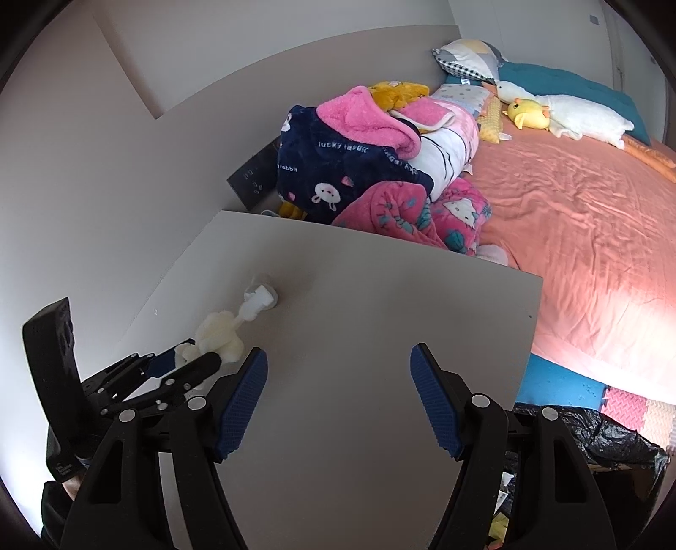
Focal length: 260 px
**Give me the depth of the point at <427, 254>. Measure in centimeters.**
22.2 cm.

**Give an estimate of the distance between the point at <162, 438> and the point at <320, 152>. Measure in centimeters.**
42.2 cm.

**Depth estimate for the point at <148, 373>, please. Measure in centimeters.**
17.2 cm.

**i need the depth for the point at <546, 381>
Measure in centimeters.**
61.1 cm.

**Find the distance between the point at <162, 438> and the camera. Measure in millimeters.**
60 mm.

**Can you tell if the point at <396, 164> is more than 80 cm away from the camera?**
No.

